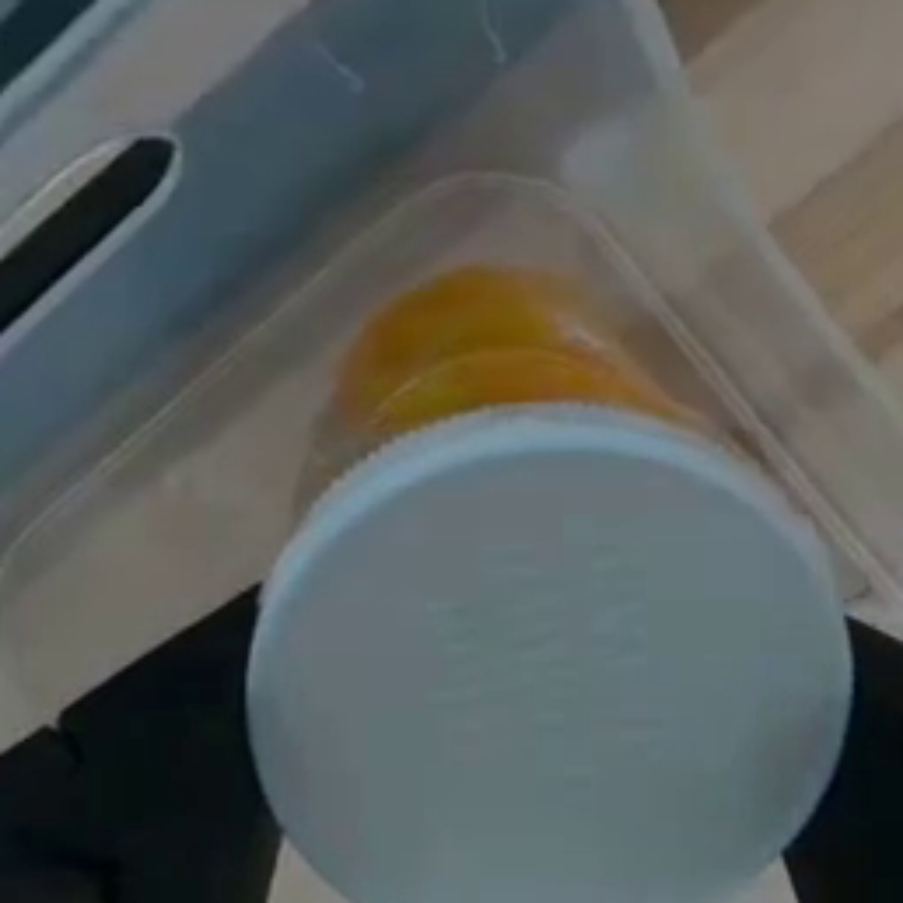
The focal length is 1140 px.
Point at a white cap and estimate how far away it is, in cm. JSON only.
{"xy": [551, 684], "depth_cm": 7.5}
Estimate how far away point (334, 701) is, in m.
0.08
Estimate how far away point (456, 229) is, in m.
0.16
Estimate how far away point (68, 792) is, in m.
0.07
